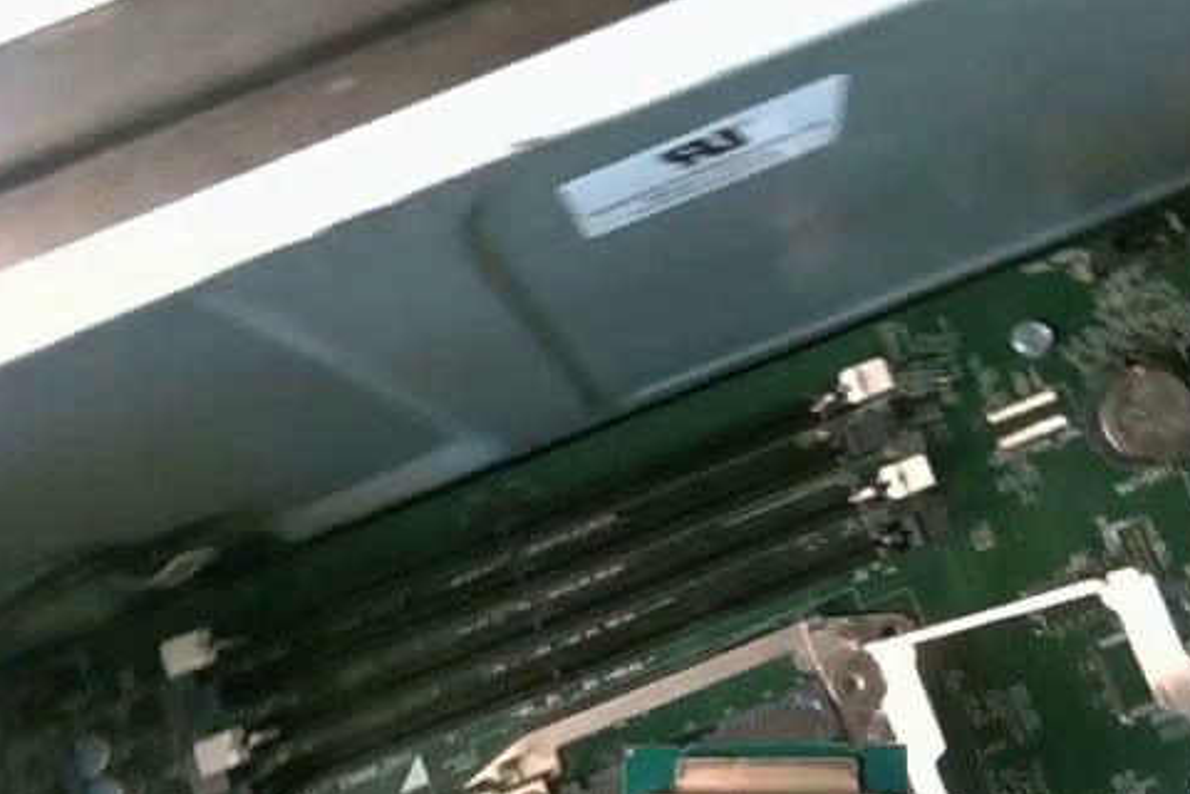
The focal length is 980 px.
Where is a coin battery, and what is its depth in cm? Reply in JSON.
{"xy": [1149, 403], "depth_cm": 20.3}
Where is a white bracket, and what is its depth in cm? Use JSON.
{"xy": [1106, 698], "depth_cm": 20.3}
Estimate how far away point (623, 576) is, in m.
0.204
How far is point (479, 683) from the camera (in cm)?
20.3
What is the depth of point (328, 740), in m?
0.202
